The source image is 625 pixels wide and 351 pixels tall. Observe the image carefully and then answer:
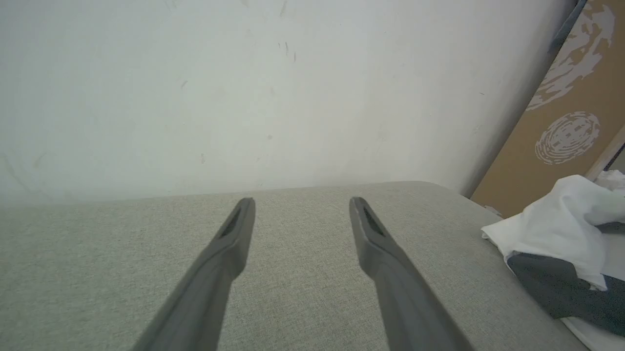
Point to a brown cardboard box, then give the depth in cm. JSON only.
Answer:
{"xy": [576, 122], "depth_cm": 68.4}

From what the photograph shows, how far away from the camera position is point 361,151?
0.617 m

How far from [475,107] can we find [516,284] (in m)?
0.653

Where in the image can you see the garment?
(552, 229)

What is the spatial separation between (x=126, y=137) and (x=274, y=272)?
1.070ft

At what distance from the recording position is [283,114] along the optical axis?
471mm

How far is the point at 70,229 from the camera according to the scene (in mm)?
235

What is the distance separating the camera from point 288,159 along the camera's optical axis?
52.7 centimetres

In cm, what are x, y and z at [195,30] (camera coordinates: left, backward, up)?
(16.8, -34.4, 20.1)

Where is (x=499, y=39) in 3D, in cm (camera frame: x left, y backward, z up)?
(-53.4, -65.5, 36.7)

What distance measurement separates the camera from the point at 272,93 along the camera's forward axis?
0.442m

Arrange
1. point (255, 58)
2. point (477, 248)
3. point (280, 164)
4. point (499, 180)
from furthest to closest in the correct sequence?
point (499, 180) → point (280, 164) → point (255, 58) → point (477, 248)

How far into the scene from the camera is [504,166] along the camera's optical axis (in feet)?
2.829

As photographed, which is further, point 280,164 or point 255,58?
point 280,164

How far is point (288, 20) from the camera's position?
1.292ft

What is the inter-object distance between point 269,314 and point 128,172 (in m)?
0.356

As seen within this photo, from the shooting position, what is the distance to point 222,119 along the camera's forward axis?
0.424m

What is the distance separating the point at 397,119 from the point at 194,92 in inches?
18.80

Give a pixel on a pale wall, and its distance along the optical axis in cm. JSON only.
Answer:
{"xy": [244, 73], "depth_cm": 40.4}

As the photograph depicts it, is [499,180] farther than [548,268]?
Yes
